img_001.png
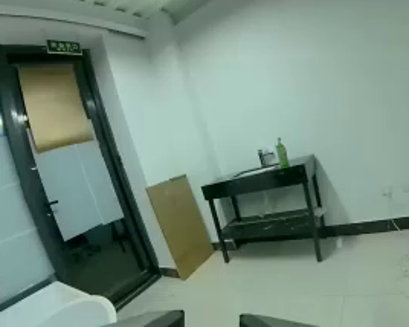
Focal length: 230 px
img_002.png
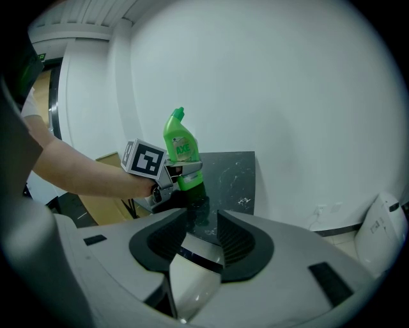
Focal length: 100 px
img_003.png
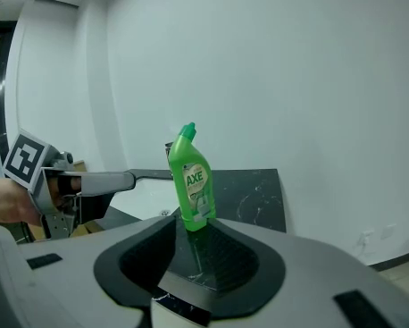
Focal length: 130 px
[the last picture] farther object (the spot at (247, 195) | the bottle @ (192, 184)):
The spot at (247, 195).
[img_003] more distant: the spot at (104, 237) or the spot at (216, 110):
The spot at (216, 110).
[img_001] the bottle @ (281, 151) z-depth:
6 ft.
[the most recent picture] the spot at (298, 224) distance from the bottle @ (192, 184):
2 ft.
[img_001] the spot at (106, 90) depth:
7 ft.
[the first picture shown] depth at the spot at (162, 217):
7 ft.
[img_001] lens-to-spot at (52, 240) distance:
5 ft.
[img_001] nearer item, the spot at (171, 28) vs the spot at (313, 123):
The spot at (313, 123).
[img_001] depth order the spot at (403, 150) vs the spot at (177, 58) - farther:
The spot at (177, 58).
